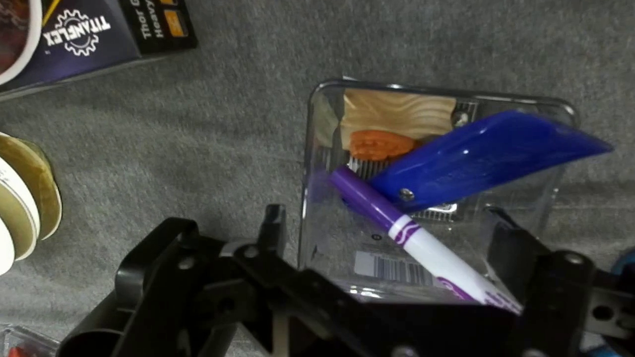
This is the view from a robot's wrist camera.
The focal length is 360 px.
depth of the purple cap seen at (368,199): 7.3 inches
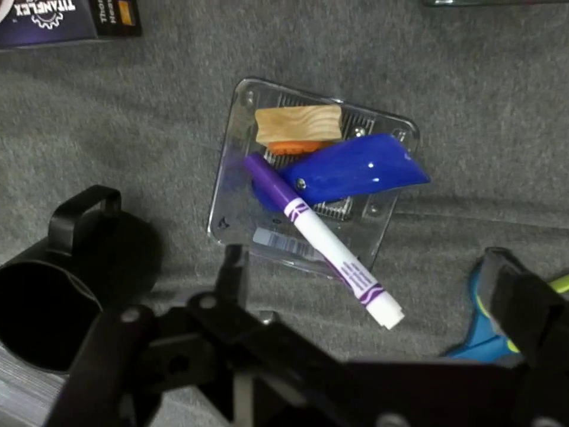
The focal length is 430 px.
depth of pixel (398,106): 11.7 inches
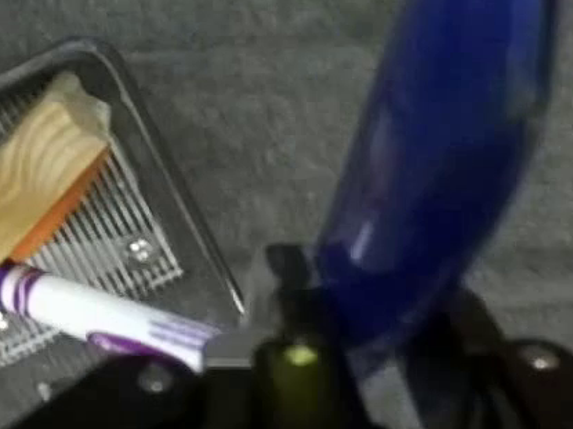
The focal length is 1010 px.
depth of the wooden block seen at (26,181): 10.3 inches
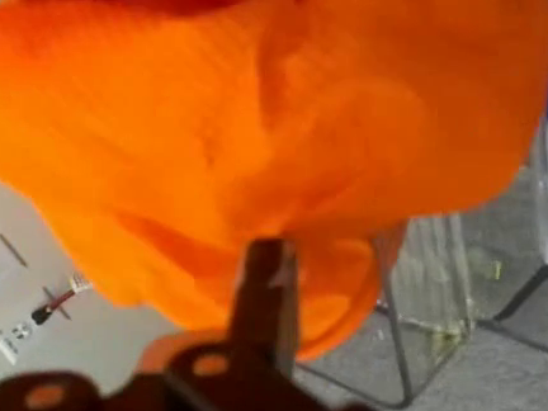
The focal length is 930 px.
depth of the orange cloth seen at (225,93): 6.0 inches
